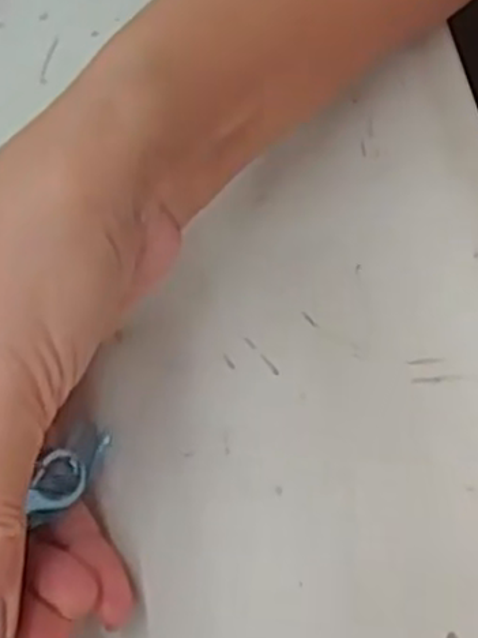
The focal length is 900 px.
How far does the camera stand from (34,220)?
21.1 cm

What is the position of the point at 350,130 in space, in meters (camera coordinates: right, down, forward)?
(0.039, -0.066, 0.310)

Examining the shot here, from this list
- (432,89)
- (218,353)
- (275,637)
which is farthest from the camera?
(432,89)

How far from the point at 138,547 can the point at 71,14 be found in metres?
0.19

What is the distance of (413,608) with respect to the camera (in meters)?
0.26

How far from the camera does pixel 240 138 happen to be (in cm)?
26.1

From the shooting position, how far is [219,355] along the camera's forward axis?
283 millimetres

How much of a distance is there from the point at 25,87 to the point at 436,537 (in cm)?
20.4

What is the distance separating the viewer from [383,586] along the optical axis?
0.26 meters

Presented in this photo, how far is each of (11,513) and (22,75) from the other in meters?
0.17

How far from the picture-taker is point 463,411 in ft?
0.90

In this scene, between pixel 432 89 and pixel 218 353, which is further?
pixel 432 89

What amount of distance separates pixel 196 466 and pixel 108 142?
10.0 centimetres

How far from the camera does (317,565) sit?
260mm

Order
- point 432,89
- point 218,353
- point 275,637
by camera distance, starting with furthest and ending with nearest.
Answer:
point 432,89 > point 218,353 > point 275,637

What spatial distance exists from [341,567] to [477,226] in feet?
0.38

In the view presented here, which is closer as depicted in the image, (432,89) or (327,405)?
(327,405)

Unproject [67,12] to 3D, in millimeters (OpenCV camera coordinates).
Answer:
(-65, -114, 331)

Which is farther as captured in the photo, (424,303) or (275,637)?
(424,303)

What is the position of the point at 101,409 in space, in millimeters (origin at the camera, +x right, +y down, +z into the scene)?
(-40, 25, 277)

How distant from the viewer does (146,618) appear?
254mm

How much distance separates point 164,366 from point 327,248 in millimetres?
64

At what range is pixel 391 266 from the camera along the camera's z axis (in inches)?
11.46
